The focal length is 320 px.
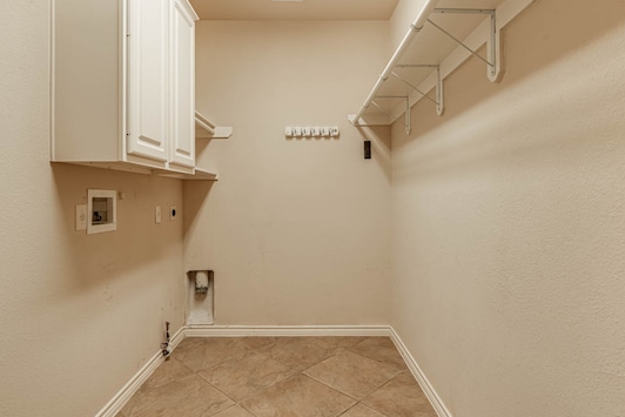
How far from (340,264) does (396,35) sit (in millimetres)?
1897

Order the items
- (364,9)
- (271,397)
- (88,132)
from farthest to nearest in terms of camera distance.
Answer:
(364,9) → (271,397) → (88,132)

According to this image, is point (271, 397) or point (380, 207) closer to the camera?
point (271, 397)

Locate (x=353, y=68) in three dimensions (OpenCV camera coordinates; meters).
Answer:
(0.34, -1.20, 2.70)

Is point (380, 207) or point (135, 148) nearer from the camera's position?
point (135, 148)

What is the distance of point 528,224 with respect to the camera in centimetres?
107

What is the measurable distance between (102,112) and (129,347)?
4.53 feet

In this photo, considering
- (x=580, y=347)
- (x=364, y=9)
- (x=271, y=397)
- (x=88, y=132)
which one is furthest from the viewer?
(x=364, y=9)

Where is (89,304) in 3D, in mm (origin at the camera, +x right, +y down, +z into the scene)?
(-1068, 460, 1453)

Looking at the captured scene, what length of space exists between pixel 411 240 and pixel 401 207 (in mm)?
322

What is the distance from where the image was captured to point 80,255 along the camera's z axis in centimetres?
139

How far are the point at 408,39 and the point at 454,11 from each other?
7.6 inches

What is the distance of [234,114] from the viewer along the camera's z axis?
2.64 metres

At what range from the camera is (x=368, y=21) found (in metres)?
2.69

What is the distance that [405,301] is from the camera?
2391 millimetres

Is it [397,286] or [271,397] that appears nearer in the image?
[271,397]

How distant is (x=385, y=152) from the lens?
2742mm

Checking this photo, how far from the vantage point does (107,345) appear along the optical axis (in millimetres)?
1602

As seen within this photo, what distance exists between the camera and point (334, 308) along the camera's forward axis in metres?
2.76

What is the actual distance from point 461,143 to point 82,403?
83.4 inches

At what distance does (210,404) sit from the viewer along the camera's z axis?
5.92 ft

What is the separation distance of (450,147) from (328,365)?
5.40 ft

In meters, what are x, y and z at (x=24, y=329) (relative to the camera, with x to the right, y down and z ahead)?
(-1.06, 0.44, 1.10)
